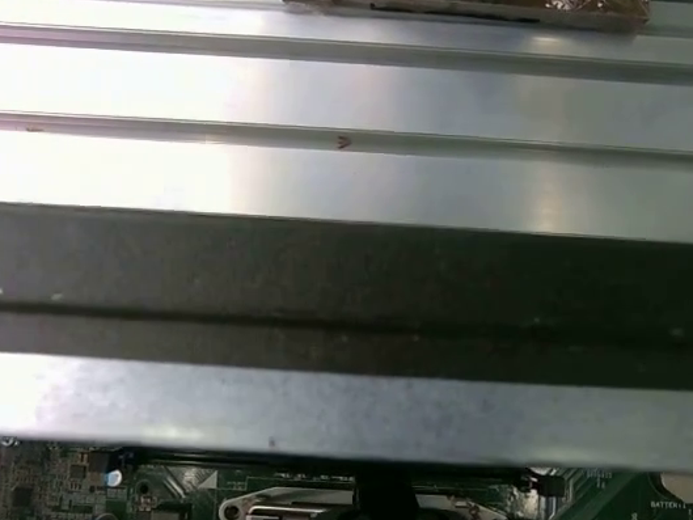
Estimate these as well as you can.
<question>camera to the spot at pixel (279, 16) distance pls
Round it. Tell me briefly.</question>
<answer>From the viewpoint of this photo, the spot at pixel (279, 16) is 23 cm away.</answer>
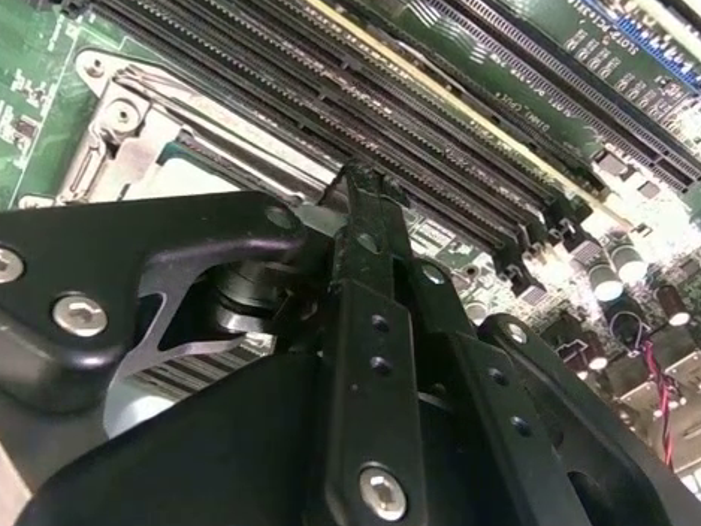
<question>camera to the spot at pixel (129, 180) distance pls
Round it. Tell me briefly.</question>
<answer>From the viewpoint of this photo, the spot at pixel (129, 180) is 17 cm away.</answer>
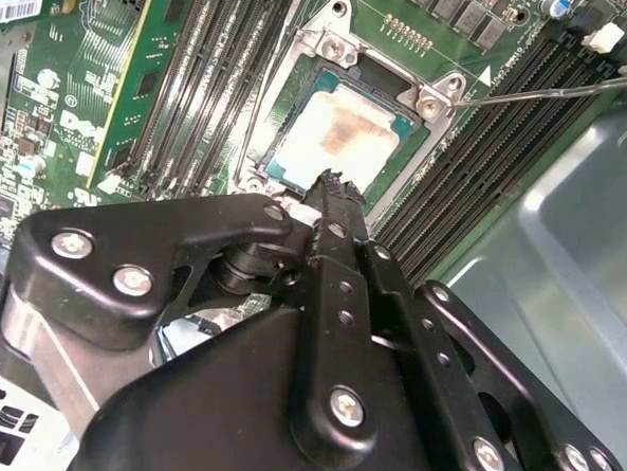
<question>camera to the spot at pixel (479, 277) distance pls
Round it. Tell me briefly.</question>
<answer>From the viewpoint of this photo, the spot at pixel (479, 277) is 21 cm away.</answer>
